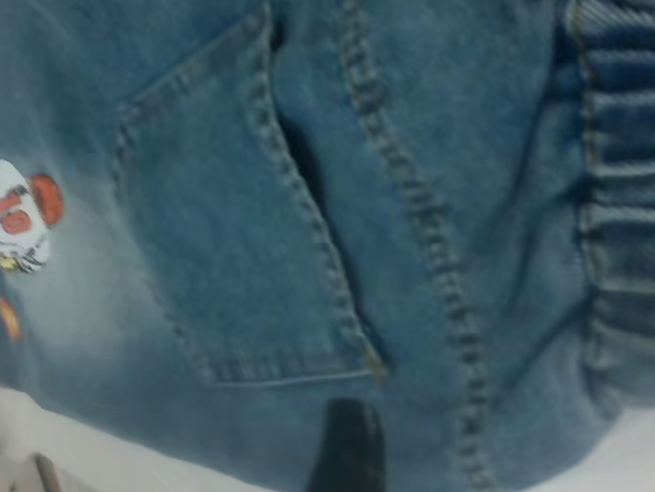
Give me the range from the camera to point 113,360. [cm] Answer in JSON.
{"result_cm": 41.0}

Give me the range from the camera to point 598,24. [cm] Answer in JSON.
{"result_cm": 19.1}

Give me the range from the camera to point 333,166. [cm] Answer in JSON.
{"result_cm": 25.5}

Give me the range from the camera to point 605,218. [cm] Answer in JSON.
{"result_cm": 21.2}

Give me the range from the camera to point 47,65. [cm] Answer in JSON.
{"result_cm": 35.3}

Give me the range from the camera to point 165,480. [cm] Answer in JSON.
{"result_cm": 45.2}

